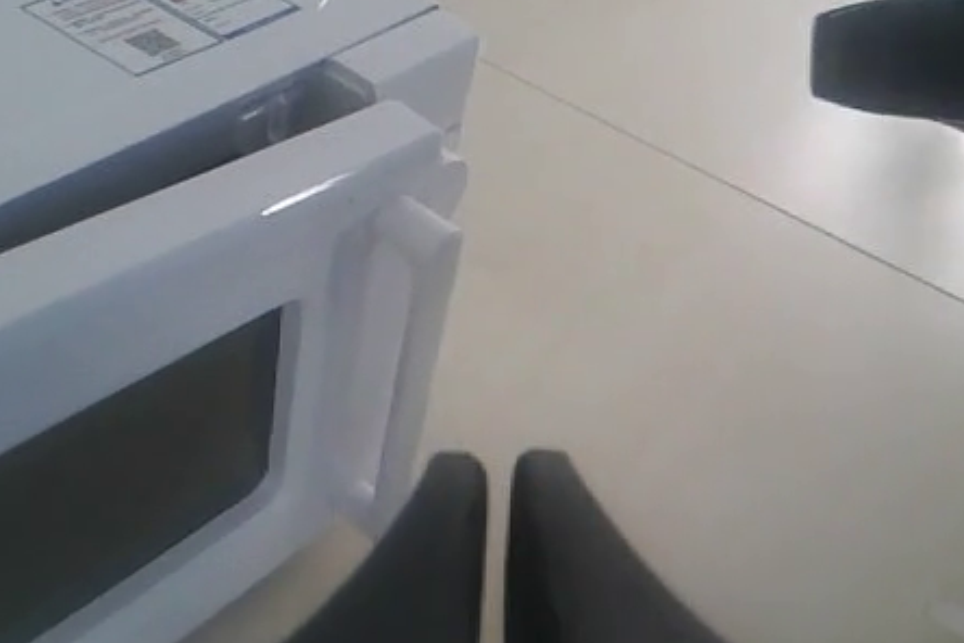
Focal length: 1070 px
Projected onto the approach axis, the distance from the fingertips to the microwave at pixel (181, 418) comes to 25.4 cm.
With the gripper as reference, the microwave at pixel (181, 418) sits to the left.
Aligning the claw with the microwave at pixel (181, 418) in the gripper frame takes 12.5 cm left and 11.5 cm down.
